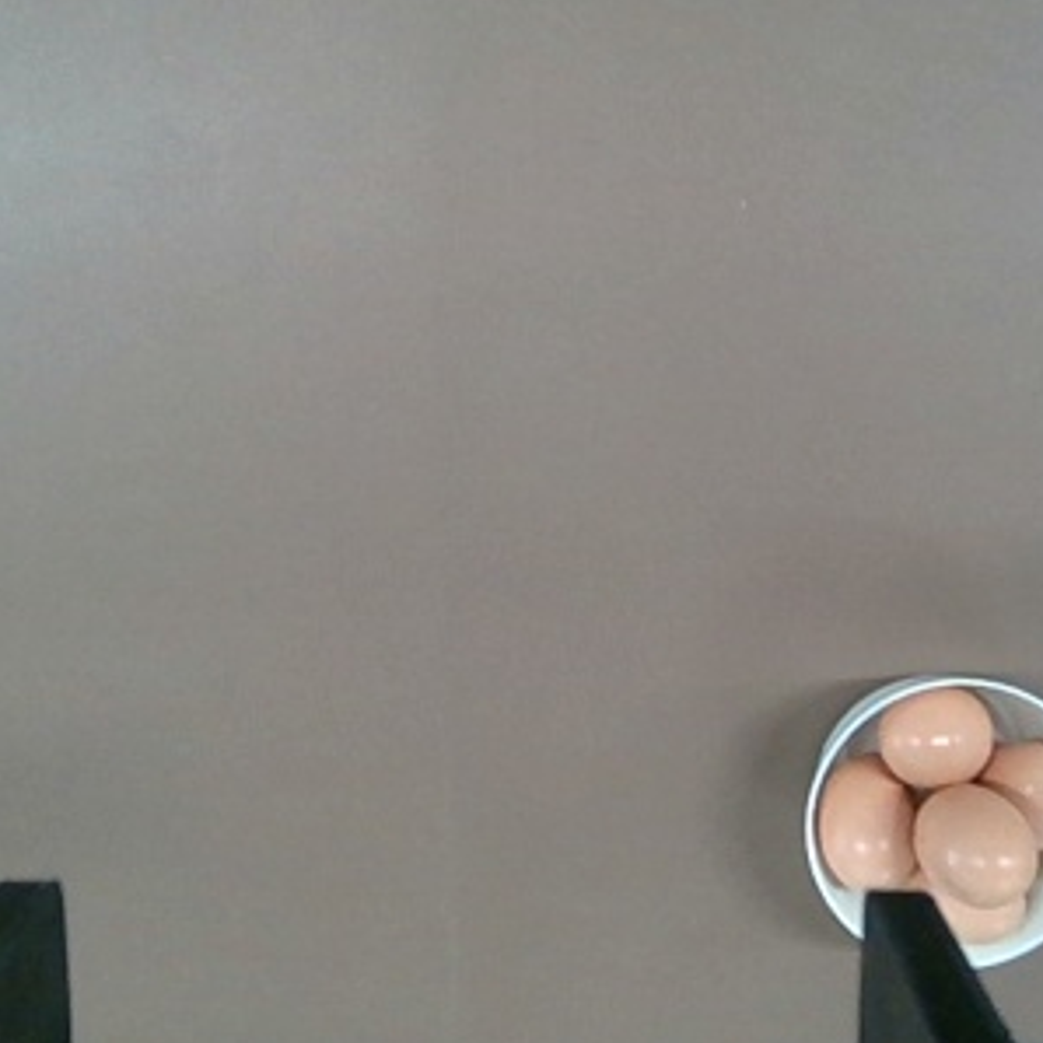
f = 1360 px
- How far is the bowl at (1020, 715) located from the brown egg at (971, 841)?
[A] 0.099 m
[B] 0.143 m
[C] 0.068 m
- C
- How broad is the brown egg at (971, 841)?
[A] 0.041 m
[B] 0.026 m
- A
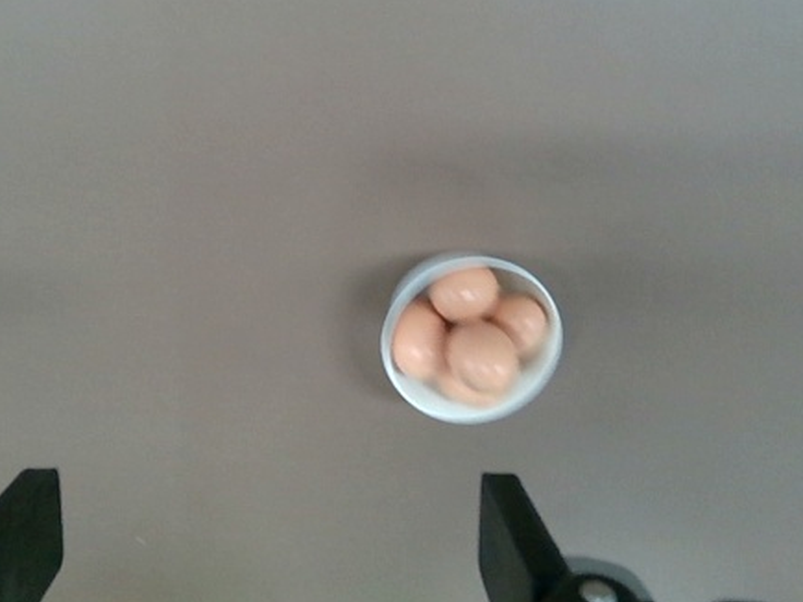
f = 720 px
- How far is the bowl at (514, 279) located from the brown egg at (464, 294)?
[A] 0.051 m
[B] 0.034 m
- A
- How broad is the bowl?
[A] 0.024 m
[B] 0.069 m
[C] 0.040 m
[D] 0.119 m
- D
